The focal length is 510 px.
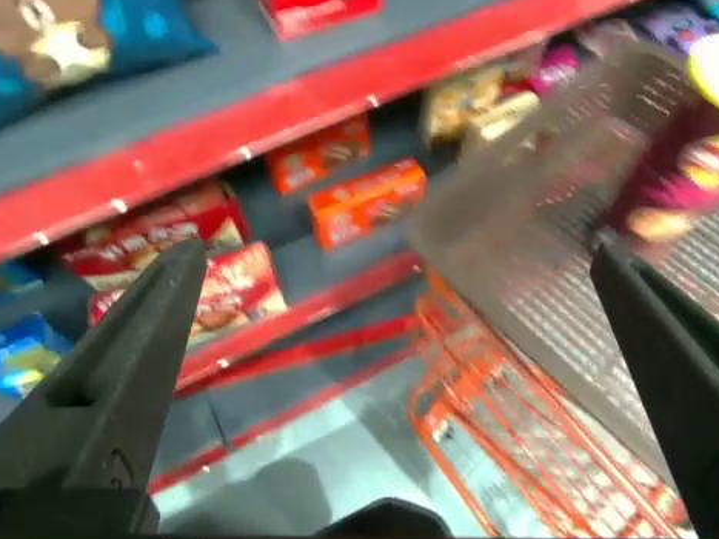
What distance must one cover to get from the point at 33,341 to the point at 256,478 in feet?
1.915

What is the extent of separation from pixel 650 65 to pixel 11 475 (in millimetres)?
558

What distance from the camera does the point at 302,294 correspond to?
717mm

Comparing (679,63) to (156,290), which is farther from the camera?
(679,63)

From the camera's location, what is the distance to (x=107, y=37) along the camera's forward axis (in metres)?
0.340

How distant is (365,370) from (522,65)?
647 mm

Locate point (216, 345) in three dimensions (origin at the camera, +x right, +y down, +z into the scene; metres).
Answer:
(-0.201, 0.105, 0.693)

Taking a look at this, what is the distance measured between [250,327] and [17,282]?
1.084ft

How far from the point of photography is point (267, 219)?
0.758 metres

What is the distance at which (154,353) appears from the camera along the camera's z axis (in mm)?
91

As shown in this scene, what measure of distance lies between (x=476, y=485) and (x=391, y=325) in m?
0.361

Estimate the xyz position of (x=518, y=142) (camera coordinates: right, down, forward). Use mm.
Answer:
(140, -114, 448)

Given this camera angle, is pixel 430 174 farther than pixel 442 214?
Yes

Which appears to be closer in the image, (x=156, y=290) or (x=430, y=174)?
(x=156, y=290)

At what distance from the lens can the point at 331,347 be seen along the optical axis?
107.0 cm

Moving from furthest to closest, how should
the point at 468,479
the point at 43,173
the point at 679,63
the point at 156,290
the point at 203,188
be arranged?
the point at 468,479
the point at 203,188
the point at 679,63
the point at 43,173
the point at 156,290

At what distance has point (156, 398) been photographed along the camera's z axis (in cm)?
9.2

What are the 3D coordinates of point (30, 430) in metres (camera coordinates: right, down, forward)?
(-0.046, 0.022, 0.070)

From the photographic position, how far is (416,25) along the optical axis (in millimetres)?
398

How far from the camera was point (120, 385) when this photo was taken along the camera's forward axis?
0.257 feet

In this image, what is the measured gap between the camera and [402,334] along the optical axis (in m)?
1.084

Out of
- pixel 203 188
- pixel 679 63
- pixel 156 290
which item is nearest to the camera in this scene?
pixel 156 290

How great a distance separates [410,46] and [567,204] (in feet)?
0.683
